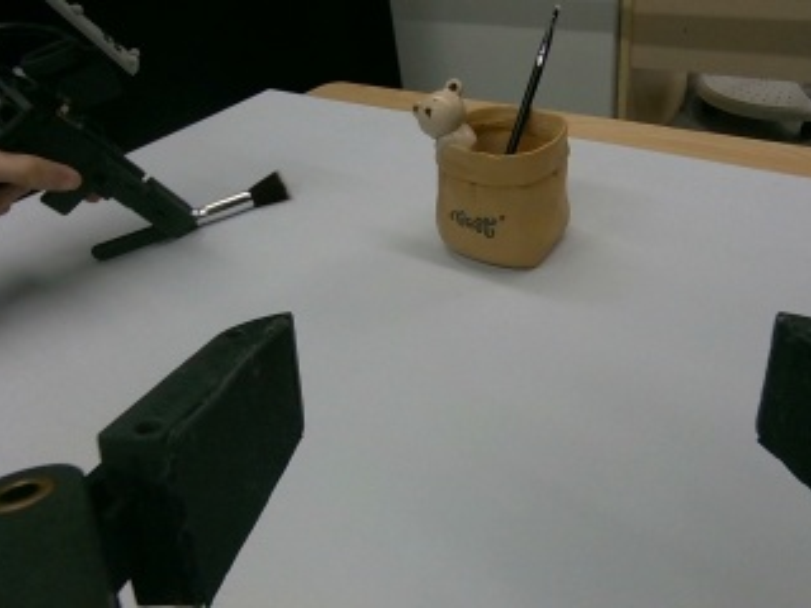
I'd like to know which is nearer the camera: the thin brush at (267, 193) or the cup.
cup
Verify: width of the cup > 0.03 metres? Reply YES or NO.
YES
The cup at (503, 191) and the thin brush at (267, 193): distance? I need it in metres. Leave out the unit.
0.228
